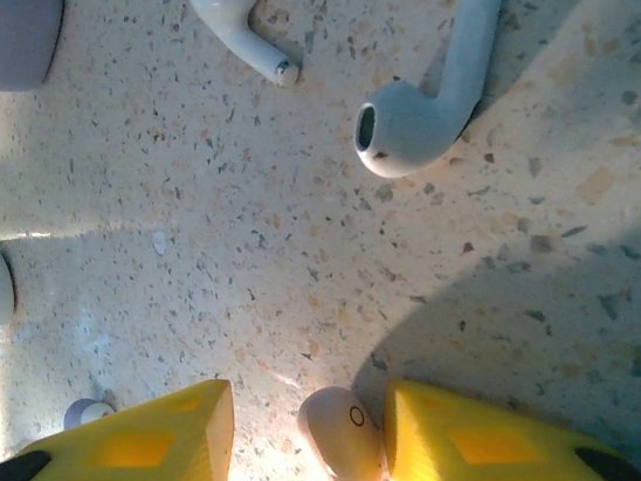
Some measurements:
How far into the scene is point (259, 128), counting from the camera?
Options: 49 millimetres | 73 millimetres | 107 millimetres
107 millimetres

closer one? point (549, 455) / point (365, 87)
Options: point (549, 455) | point (365, 87)
point (549, 455)

From the camera, how far is point (593, 77)?
Options: 211 millimetres | 36 millimetres | 65 millimetres | 117 millimetres
65 millimetres

distance from camera to point (471, 192)?
Options: 9 millimetres | 78 millimetres | 18 millimetres | 37 millimetres
78 millimetres

Distance of point (109, 447) from the lens?
Options: 69 millimetres | 98 millimetres
69 millimetres

Let me know the depth of point (392, 119).
Options: 133 millimetres | 253 millimetres | 70 millimetres
70 millimetres

